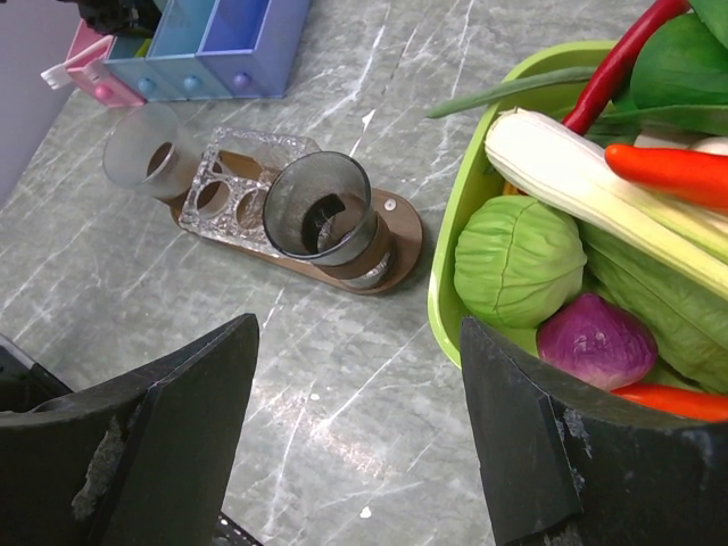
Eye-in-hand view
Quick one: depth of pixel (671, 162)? approximately 252mm
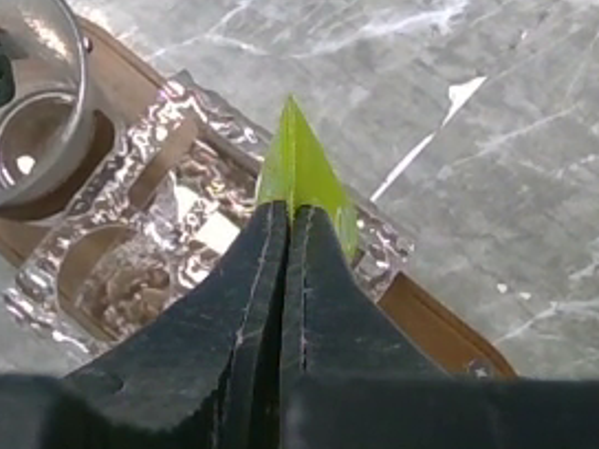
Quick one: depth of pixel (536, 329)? approximately 387mm
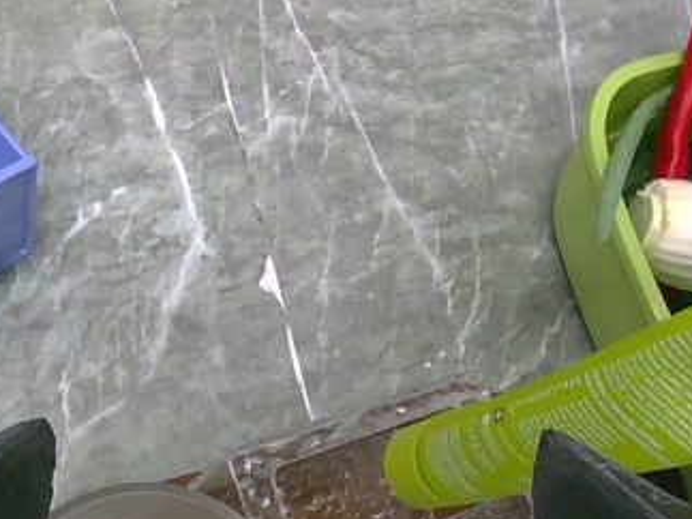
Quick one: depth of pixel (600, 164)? approximately 415mm
